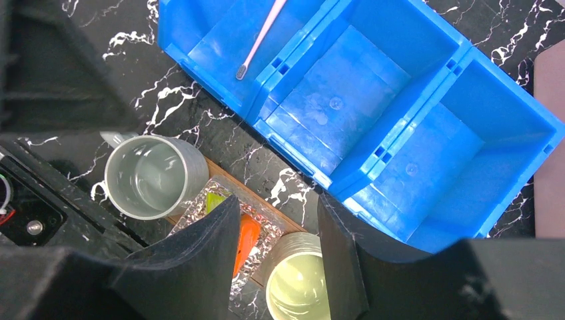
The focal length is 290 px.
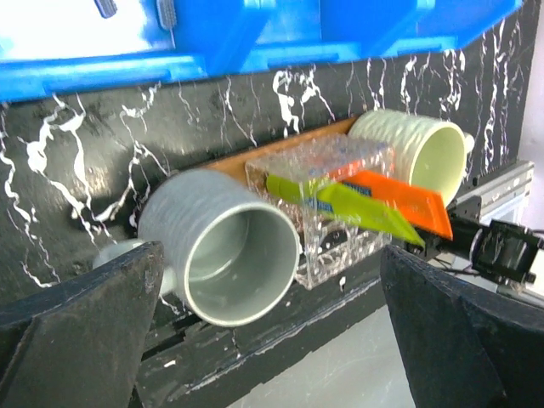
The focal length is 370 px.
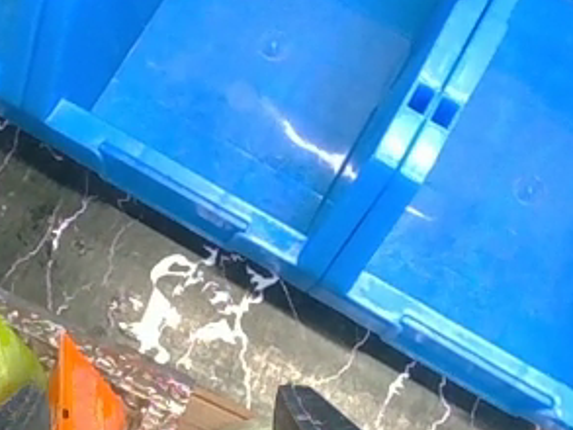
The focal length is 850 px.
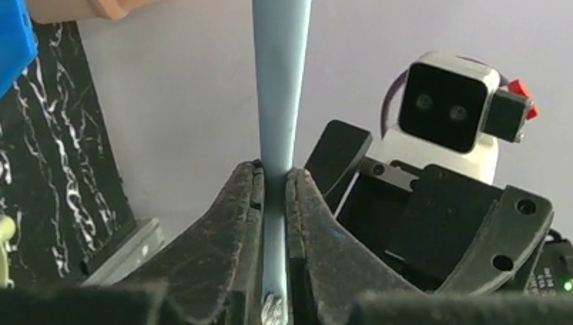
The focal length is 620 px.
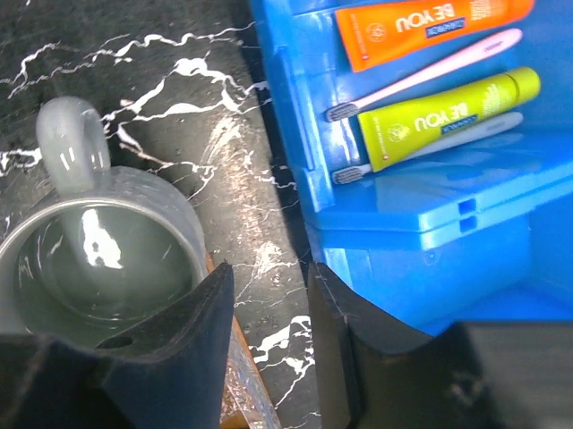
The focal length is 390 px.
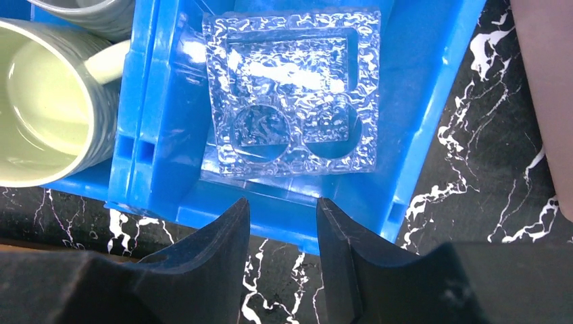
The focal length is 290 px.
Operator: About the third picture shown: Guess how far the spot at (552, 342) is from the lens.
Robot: 17.3 in
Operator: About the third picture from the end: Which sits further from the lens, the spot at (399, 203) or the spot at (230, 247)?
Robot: the spot at (399, 203)
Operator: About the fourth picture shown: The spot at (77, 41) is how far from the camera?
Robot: 32.1 in
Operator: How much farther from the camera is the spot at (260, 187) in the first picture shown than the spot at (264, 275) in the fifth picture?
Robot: 4.8 in
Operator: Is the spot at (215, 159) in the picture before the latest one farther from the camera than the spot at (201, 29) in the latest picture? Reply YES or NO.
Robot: YES
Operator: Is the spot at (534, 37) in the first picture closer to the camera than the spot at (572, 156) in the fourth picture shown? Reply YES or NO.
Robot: YES
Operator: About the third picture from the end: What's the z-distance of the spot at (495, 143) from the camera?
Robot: 12.3 in
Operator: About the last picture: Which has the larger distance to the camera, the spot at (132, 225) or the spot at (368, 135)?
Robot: the spot at (132, 225)
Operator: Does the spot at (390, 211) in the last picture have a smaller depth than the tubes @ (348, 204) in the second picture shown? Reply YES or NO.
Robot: YES
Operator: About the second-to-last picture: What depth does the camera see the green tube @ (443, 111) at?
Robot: 11.6 in
